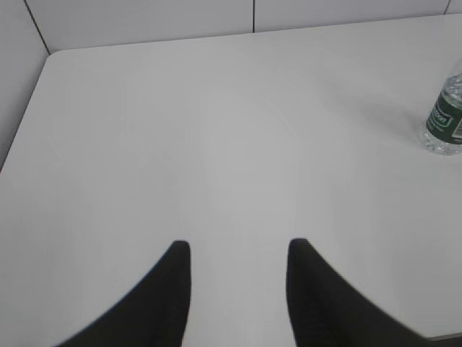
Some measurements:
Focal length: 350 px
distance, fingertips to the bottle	0.417 meters.
